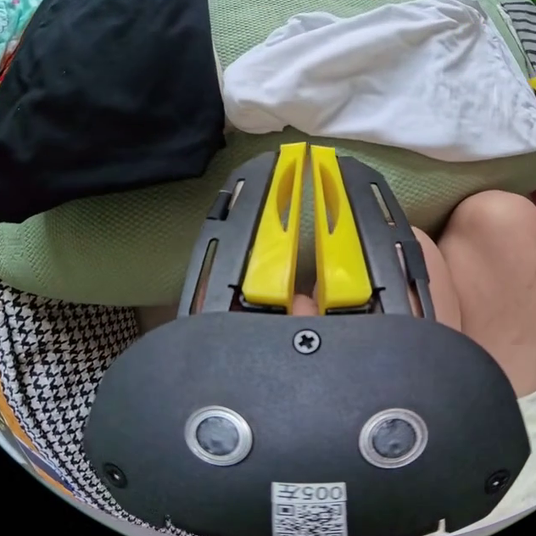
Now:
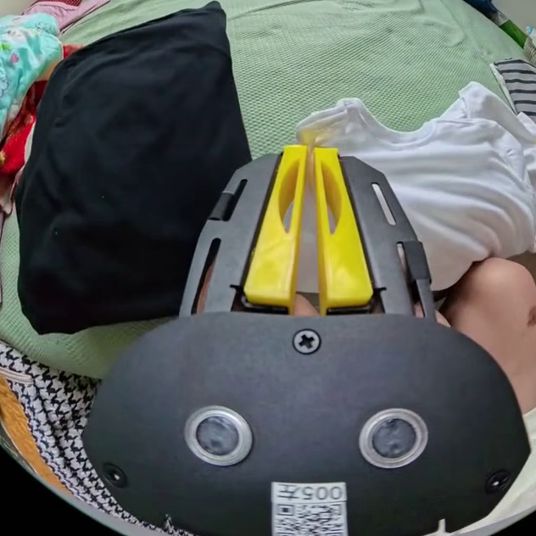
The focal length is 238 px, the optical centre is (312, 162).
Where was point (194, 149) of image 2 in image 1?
[154, 29]
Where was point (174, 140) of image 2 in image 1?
[137, 23]
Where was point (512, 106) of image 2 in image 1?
[519, 44]
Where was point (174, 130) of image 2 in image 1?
[138, 15]
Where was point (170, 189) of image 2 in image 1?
[124, 62]
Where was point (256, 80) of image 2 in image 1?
out of view
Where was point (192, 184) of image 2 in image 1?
[145, 58]
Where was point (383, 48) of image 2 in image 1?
out of view
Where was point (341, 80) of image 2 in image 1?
out of view
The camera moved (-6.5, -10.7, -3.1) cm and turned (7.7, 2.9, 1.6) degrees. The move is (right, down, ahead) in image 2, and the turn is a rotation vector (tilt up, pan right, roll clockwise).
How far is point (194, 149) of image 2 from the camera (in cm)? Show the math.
In image 1: (154, 29)
Lens distortion: too large to triangulate
Depth by eye ~ 26.2 cm
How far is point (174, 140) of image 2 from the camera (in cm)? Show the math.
In image 1: (137, 23)
Lens distortion: too large to triangulate
Depth by eye ~ 25.3 cm
